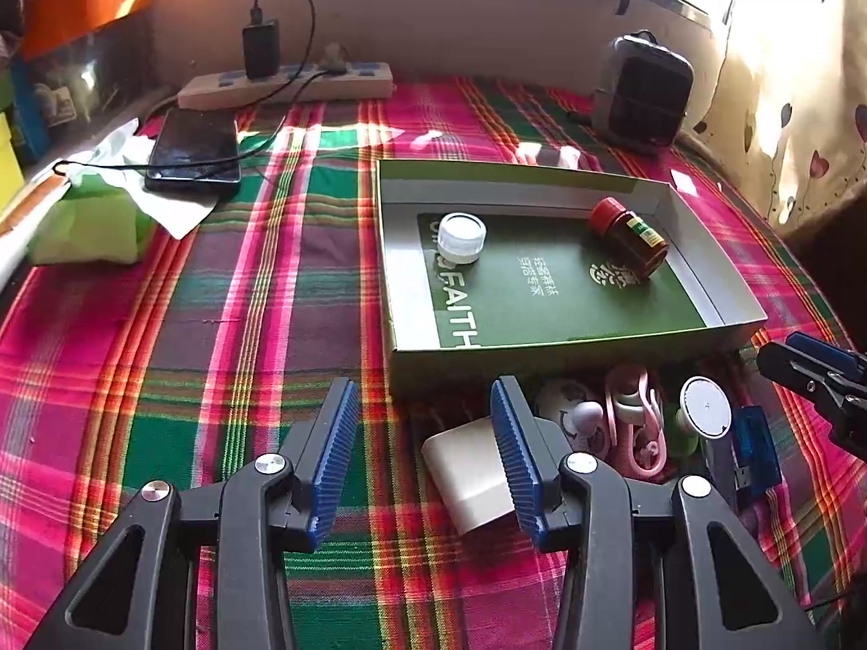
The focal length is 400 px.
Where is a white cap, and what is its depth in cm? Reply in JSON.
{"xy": [463, 233], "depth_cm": 22.7}
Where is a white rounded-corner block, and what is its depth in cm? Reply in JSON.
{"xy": [463, 459], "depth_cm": 13.7}
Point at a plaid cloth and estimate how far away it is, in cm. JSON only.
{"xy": [120, 377], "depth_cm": 15.8}
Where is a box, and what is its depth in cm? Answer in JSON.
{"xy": [545, 302], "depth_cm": 22.0}
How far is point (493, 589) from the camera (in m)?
0.12
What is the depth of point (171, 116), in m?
0.30
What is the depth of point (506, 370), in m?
0.17
